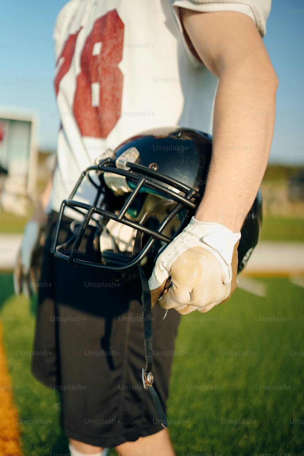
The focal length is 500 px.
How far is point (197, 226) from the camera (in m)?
0.65
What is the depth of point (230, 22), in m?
0.69
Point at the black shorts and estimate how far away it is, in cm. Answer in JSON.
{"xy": [99, 348], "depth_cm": 83.0}
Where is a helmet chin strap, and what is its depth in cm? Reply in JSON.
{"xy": [148, 348], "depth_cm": 69.8}
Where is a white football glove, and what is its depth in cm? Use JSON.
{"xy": [196, 268], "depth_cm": 63.6}
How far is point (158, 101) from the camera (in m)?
0.87
